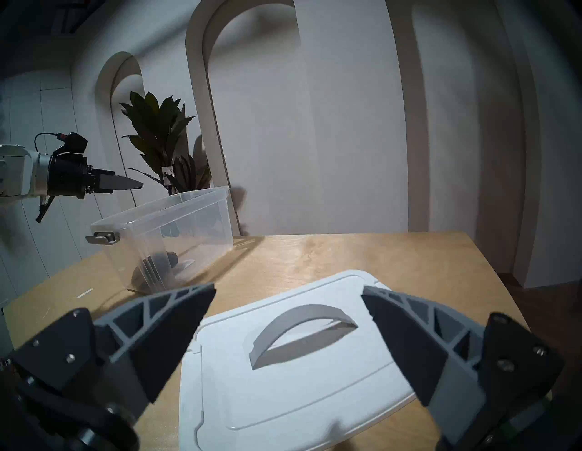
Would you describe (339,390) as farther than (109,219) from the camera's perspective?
No

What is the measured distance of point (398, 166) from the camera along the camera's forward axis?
117.8 centimetres

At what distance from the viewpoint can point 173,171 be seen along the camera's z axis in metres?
1.481

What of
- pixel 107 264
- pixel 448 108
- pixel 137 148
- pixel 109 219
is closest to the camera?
pixel 109 219

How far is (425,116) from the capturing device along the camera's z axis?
119.8 cm

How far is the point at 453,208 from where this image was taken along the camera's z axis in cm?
130.4

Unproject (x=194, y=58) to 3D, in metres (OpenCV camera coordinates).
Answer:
(-0.671, -1.197, 1.414)

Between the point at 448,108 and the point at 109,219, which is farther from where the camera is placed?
the point at 448,108

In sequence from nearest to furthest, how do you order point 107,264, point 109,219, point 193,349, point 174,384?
point 174,384 → point 193,349 → point 109,219 → point 107,264

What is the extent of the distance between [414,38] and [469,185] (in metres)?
0.944

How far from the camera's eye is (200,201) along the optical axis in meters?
0.456

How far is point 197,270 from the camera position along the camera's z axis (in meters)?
0.473

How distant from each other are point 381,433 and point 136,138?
5.734ft

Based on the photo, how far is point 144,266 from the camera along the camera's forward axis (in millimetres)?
366

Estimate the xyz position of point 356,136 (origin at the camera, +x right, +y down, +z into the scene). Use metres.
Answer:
(0.384, -0.494, 1.208)

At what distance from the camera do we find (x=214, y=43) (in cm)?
144.4

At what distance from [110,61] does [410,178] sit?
2740 mm

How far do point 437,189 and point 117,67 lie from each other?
2.945 m

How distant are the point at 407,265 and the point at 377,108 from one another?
3.462 ft

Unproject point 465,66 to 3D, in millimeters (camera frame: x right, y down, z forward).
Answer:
(1035, -918, 1011)

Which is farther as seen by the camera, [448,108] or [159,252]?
[448,108]

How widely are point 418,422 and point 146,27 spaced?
8.000 ft

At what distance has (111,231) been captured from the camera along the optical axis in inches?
13.66
